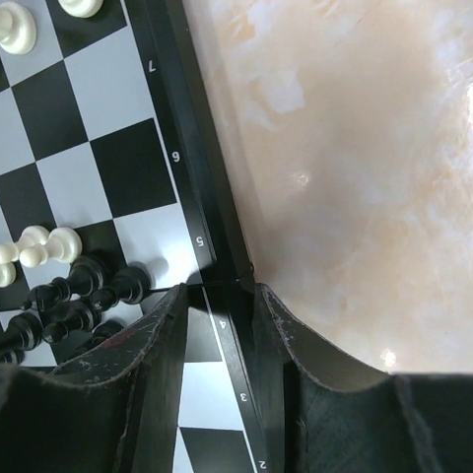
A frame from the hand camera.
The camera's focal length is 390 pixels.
[request] Gust hitting the white pawn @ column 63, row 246 on its centre-facing side: would it move left or right in the photo?
[reply] Left.
[request] To get closer to the white pawn, which way should the gripper slide sideways in the camera's view, left or right?
[reply] Left.
